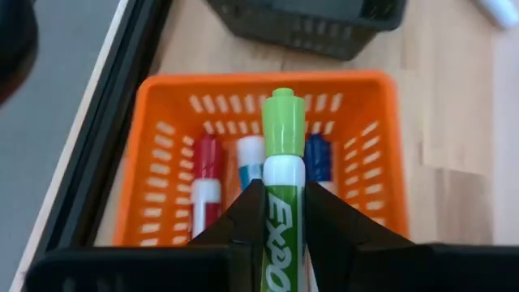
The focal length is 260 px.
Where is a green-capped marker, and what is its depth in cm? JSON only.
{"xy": [284, 108], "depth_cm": 10.0}
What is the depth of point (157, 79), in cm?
12.0
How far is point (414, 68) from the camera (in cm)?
16.8
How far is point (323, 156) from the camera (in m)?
0.14
